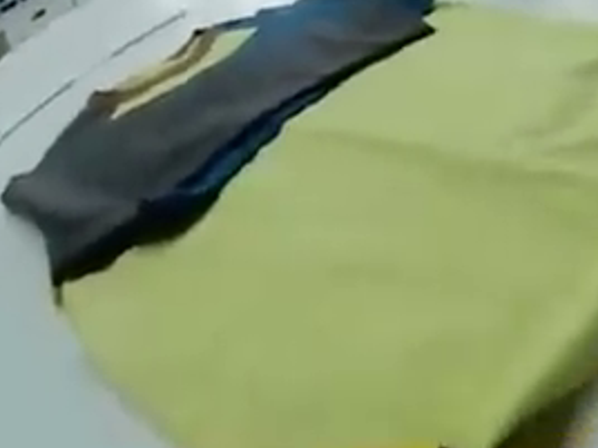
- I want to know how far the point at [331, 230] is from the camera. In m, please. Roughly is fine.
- Around 0.19 m
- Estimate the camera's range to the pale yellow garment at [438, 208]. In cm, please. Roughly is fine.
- Around 19 cm
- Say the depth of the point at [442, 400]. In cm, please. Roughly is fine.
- Around 13 cm
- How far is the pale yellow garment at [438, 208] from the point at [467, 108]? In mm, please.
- Around 82 mm
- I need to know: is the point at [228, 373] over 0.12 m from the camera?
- Yes
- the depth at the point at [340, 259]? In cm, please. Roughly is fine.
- Around 18 cm
